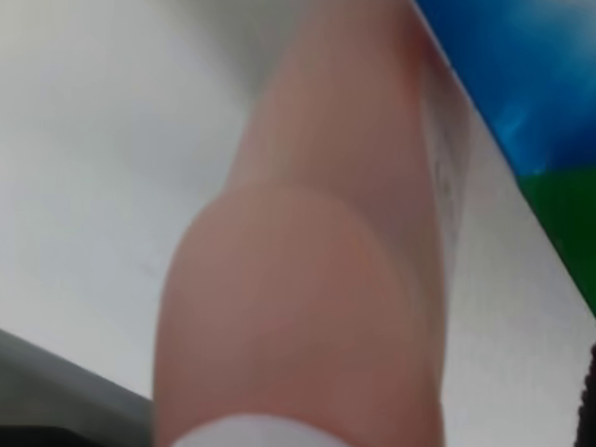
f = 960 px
Need depth of point [56, 3] from the camera. Answer in millimetres. Number only.
Answer:
177
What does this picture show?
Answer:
It is a blurry close-up of a pinkish, rounded object that looks like a bottle on a pale surface, with a shiny blue and green item beside it.
Could you tell me how far apart point [293, 264] and the pink bottle near [321, 270] really are, in millimetres? Number only.
Answer:
3
delta depth point [64, 291] vs the pink bottle near [321, 270], in millimetres? Number only.
Answer:
112
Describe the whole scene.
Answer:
A smooth pinkish object, probably a bottle, fills the middle of the view, with a white part at its near end. It is over a pale surface, and a glossy blue and green item sits at the upper right. Dark areas show at the lower left and at the right edge, and much of the image is out of focus.
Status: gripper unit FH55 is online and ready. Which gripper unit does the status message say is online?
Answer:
The gripper unit that is online is FH55.
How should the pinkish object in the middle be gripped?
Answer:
Gently, across its narrower sides.
